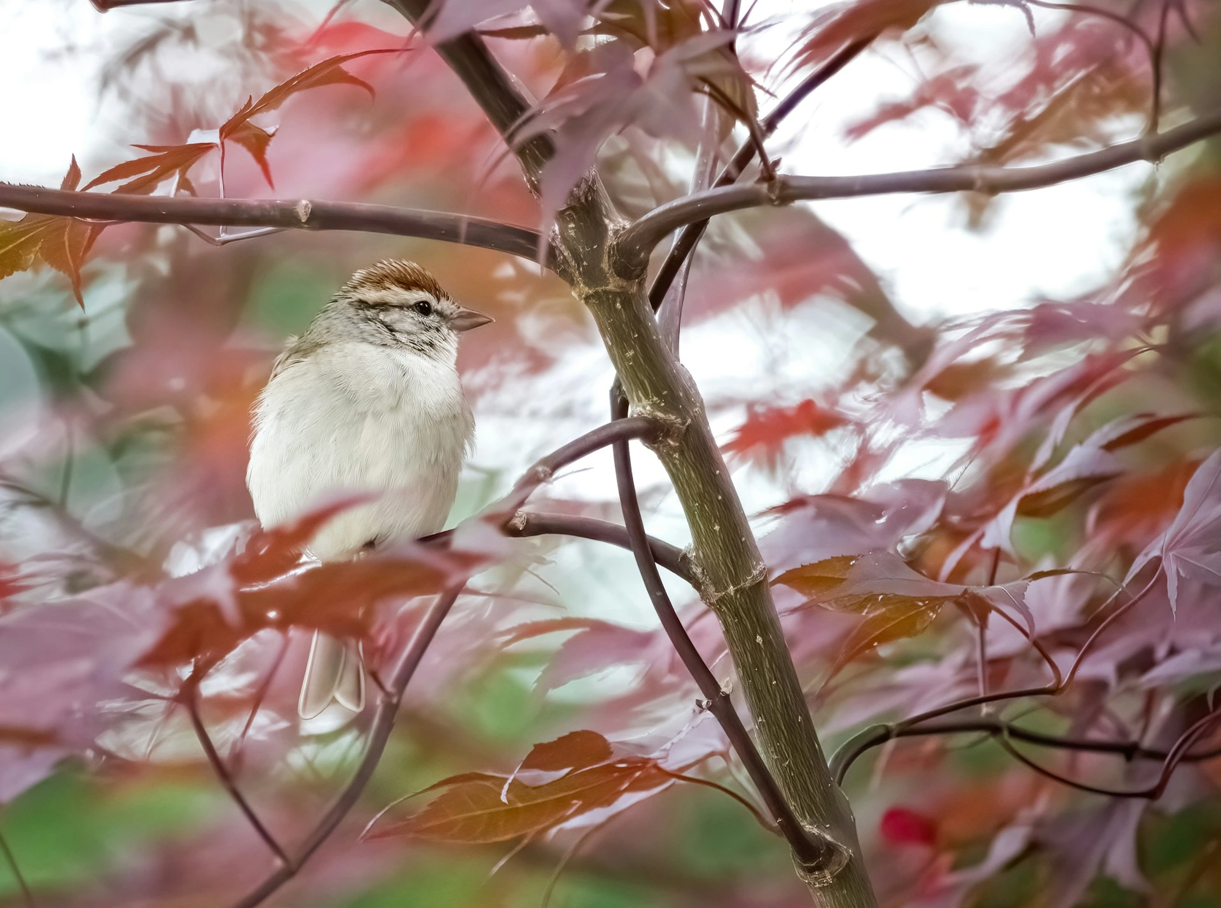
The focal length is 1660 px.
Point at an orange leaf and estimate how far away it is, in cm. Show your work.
Pixel: (524, 804)
Edges: (370, 836), (668, 775)
Apparent size = sqrt((668 - 370)^2 + (836 - 775)^2) = 304 px
Physical size: about 8.0 cm
Distance = focal length * physical size / apparent size = 1660 * 8.0 / 304 = 43.7 cm
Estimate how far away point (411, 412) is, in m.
0.632
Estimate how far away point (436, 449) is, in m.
0.628
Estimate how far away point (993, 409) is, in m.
0.527
